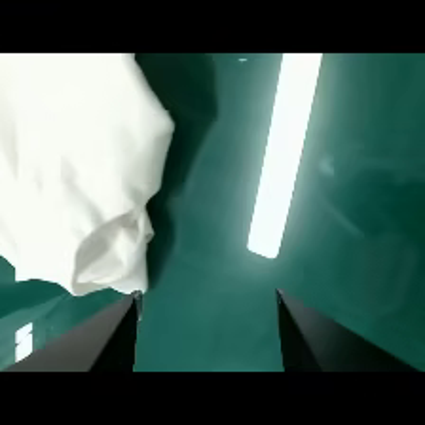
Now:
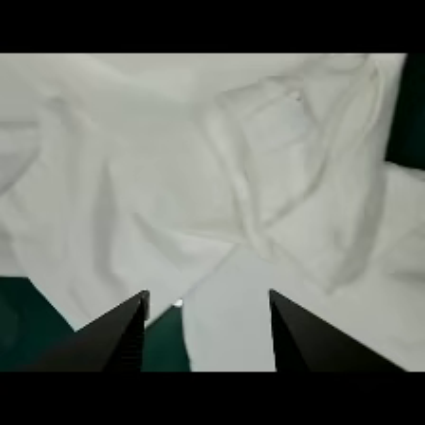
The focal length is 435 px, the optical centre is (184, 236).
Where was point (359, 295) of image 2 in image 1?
out of view
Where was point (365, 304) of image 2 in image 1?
out of view
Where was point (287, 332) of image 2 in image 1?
on the gripper
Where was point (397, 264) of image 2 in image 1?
out of view
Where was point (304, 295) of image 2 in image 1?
out of view
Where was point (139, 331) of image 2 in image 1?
on the gripper
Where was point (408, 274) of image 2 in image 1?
out of view
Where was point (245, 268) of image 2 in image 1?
out of view
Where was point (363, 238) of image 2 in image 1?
out of view
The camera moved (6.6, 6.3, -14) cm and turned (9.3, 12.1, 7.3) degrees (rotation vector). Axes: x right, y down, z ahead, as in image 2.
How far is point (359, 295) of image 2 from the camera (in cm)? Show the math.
Same point in image 1: out of view, so can't triangulate
Depth by eye ≈ 29.9 cm
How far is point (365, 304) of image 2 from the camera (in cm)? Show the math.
Same point in image 1: out of view, so can't triangulate
Depth by eye ≈ 29.8 cm
